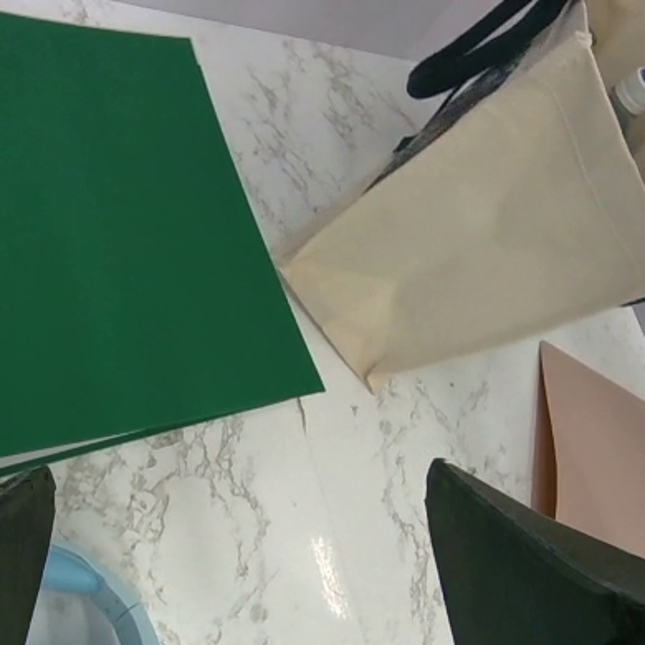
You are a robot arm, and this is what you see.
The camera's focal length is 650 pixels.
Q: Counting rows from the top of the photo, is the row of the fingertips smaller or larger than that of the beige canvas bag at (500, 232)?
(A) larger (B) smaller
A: A
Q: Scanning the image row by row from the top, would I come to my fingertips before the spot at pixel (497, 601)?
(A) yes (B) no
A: A
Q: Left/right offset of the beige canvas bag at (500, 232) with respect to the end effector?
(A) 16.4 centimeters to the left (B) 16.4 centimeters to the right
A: B
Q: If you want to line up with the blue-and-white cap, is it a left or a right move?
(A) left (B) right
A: B
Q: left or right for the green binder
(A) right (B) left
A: B
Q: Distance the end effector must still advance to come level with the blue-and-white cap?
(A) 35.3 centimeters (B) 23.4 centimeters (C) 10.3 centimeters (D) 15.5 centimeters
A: A
